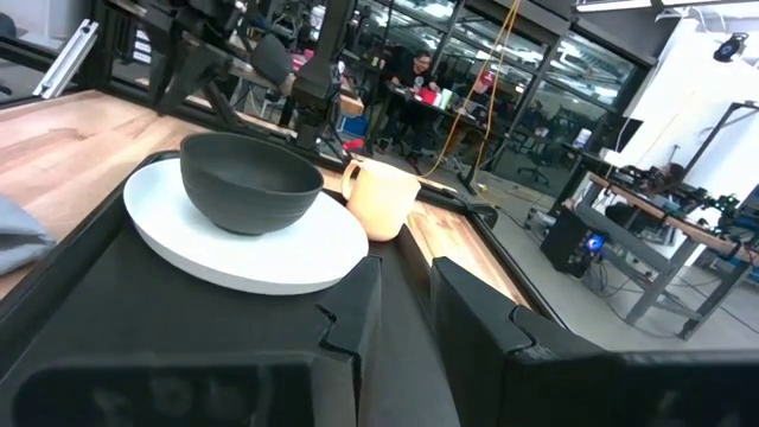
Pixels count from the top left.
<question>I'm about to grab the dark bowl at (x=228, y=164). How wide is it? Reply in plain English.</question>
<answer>It measures about 5.0 inches.</answer>
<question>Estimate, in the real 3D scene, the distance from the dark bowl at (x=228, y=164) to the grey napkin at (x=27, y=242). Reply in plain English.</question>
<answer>7.8 inches</answer>
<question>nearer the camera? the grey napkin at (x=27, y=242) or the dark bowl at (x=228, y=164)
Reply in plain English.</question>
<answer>The grey napkin is nearer the lens.</answer>
